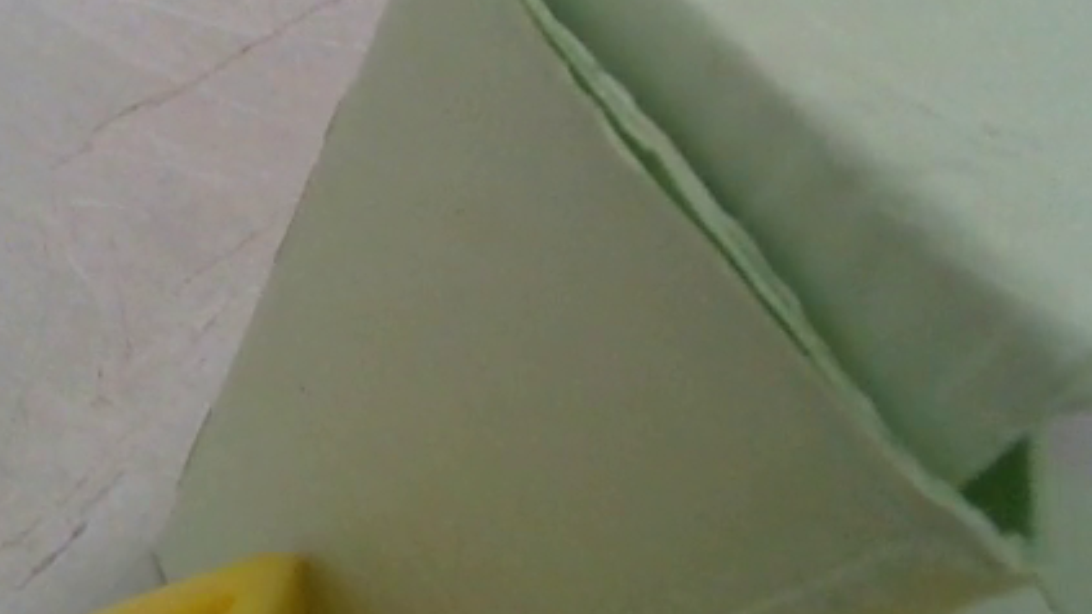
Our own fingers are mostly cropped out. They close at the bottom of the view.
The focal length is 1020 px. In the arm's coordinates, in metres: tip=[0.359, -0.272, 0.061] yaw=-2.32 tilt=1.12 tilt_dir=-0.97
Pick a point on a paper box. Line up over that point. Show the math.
Paper box: at (667, 457)
Where the gripper would land: (453, 608)
Gap right in the picture ≈ -0.012 m, ignoring height (the point only appears right of the landing spot because of the viewpoint)
Gap up in the picture ≈ -0.007 m, ignoring height (the point only appears above the landing spot because of the viewpoint)
Picture right, in the arm's axes = (cos(yaw), sin(yaw)) = (cos(-2.32), sin(-2.32)) = (-0.681, -0.732)
Picture up, in the arm's axes = (-sin(yaw), cos(yaw)) = (0.732, -0.681)
Move = gap right × picture right + gap up × picture up = -0.012 × (-0.681, -0.732) + (-0.007) × (0.732, -0.681) = (0.003, 0.014) m
Goal = tip + move = (0.359, -0.272) + (0.003, 0.014) = (0.362, -0.258) m
Length of the move = √(0.003² + 0.014²) = 0.014 m
Lined up to begin with (within 0.02 m)? 0.014 < 0.02, so yes
